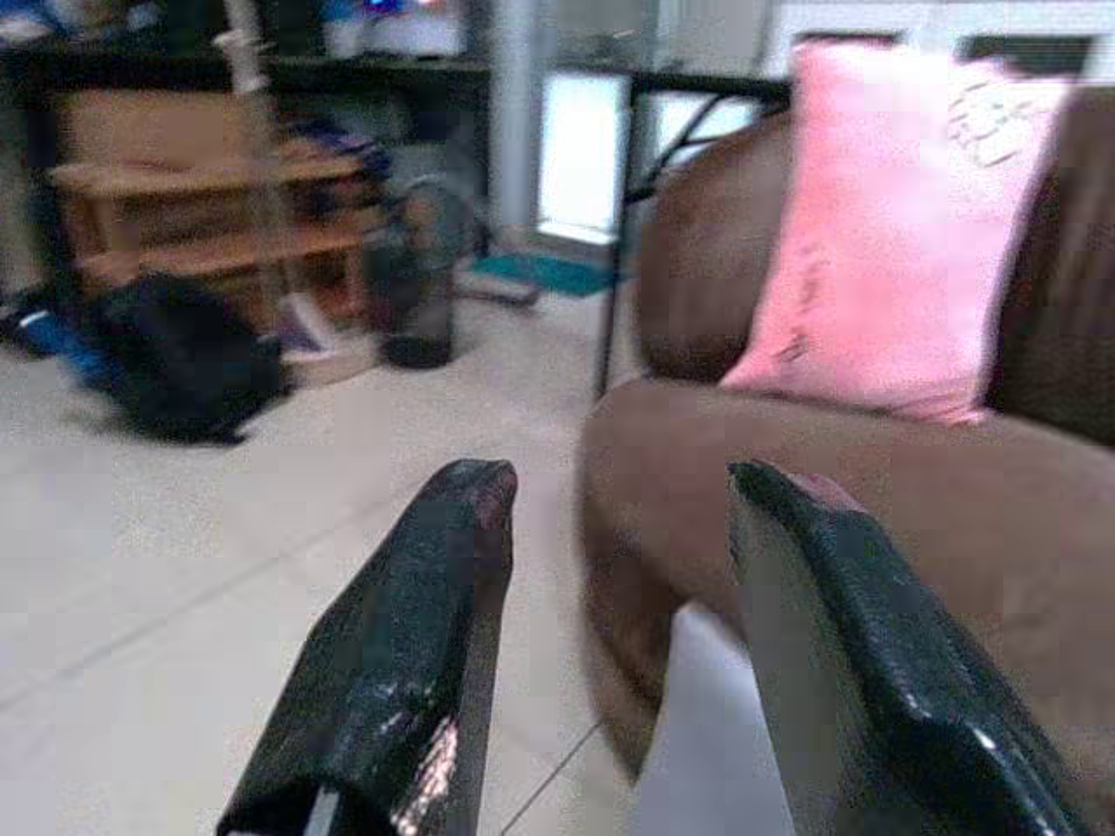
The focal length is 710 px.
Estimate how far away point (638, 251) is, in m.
0.880
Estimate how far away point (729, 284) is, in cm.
81.6
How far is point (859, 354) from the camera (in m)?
0.737
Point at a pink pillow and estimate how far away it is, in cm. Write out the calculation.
Pixel: (919, 147)
Endpoints: (857, 407), (935, 56)
Apparent span = √((935 - 857)² + (407 - 56)²) = 360 px
Physical span ≈ 37.5 cm
Distance = focal length · physical span / apparent span = 710 · 37.5 / 360 = 74.0 cm
